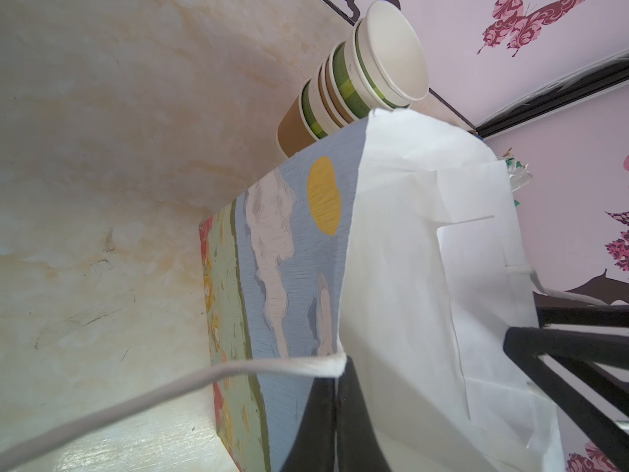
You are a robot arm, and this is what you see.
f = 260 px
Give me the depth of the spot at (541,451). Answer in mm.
152mm from the camera.
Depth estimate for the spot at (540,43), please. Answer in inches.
About 22.2in from the camera.
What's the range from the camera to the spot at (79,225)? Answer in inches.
About 9.9in.
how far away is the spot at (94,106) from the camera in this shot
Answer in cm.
Approximately 26.8cm.
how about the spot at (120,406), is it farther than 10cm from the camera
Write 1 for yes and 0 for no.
1
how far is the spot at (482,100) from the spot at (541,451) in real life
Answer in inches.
approx 33.4in
